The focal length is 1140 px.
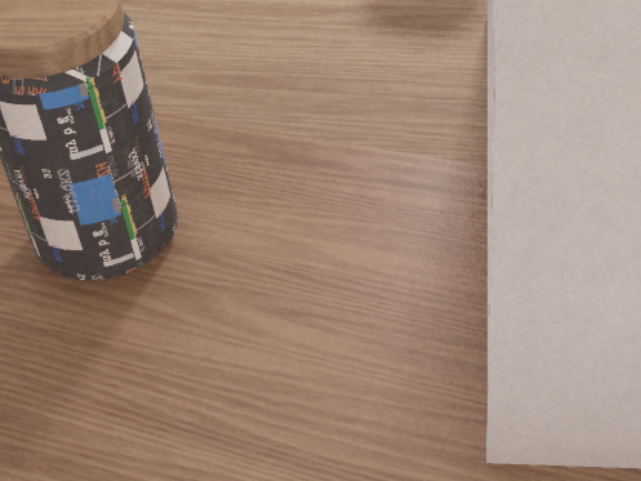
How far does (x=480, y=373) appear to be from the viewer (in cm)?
51.5

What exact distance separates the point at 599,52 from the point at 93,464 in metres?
0.288

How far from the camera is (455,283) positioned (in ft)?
1.828

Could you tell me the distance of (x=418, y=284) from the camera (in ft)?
1.834

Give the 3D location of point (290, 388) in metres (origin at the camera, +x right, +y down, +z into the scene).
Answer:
(-0.014, 0.068, 0.518)

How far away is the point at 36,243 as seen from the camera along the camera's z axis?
0.571 m

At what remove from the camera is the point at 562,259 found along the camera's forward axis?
0.393 metres

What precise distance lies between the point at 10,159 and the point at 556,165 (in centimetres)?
27.4

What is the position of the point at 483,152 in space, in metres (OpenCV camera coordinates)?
(0.089, -0.048, 0.627)

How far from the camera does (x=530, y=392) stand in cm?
44.5

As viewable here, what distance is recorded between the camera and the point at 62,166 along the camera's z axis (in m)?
0.521

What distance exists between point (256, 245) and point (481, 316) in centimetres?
12.5

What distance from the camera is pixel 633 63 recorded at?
1.100 feet

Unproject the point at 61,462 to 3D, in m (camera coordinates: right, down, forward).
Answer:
(-0.114, 0.098, 0.500)

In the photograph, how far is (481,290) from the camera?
552 millimetres
